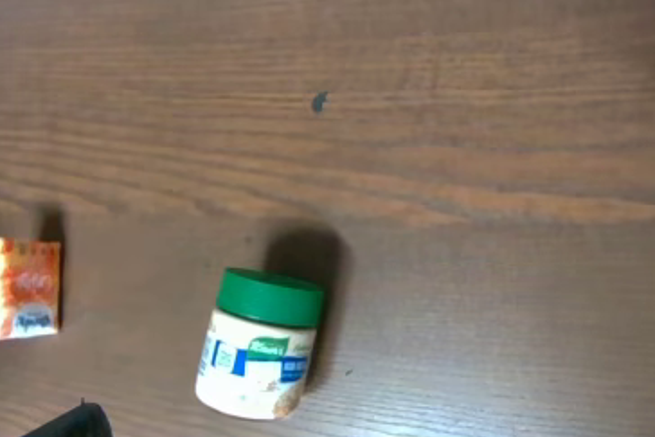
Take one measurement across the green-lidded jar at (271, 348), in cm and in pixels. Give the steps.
Actual size ~ 6.2 cm
Edges: (208, 333), (308, 357)
Apparent size = sqrt((308 - 208)**2 + (357 - 333)**2) = 103 px
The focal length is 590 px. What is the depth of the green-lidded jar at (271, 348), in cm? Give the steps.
Depth = focal length * actual size / apparent size = 590 * 6.2 / 103 = 35.5 cm
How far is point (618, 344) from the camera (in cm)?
35.2
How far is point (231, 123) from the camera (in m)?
0.437
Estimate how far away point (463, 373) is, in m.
0.376
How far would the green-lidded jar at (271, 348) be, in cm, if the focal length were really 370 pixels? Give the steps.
Depth = focal length * actual size / apparent size = 370 * 6.2 / 103 = 22.3 cm
